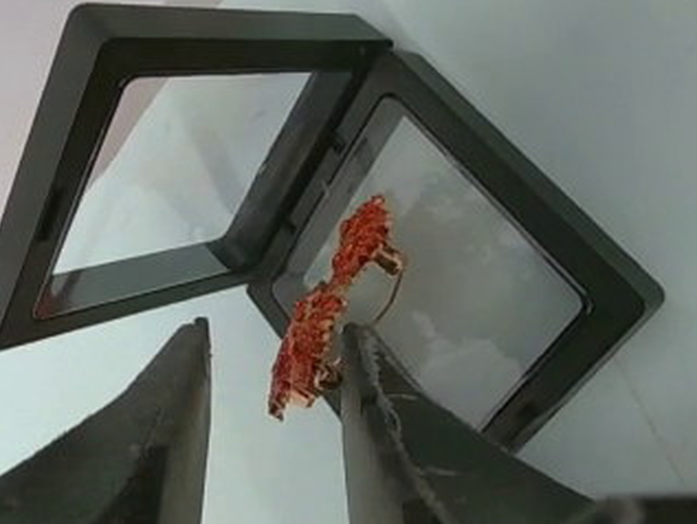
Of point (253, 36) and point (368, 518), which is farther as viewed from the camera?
point (253, 36)

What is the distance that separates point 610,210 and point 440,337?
0.038 metres

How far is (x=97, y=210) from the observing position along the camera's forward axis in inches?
9.40

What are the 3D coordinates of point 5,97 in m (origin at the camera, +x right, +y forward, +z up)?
(-0.102, 0.247, 0.049)

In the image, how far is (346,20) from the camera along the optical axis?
0.163 meters

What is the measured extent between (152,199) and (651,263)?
13.2 centimetres

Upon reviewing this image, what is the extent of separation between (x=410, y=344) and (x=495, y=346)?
19 millimetres

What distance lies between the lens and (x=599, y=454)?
0.150 m

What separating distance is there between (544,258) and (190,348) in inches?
2.37

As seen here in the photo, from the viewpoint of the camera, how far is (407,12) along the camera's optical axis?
6.59 inches

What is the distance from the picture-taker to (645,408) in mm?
144

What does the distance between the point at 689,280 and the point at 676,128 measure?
0.077 ft

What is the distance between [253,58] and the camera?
14.2 cm

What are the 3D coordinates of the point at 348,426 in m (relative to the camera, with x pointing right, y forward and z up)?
(0.000, 0.125, -0.024)

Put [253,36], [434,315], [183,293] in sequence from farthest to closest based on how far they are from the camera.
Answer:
1. [183,293]
2. [434,315]
3. [253,36]

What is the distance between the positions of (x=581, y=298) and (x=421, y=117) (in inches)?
1.71

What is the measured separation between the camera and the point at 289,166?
0.587 feet

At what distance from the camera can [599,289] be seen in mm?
139

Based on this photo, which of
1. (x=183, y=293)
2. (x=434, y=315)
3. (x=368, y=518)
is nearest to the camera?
(x=368, y=518)

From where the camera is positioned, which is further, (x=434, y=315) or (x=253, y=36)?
(x=434, y=315)

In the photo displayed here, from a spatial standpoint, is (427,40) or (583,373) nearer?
(583,373)

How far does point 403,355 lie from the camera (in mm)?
166

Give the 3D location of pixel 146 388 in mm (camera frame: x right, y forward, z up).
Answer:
(-26, 109, -16)
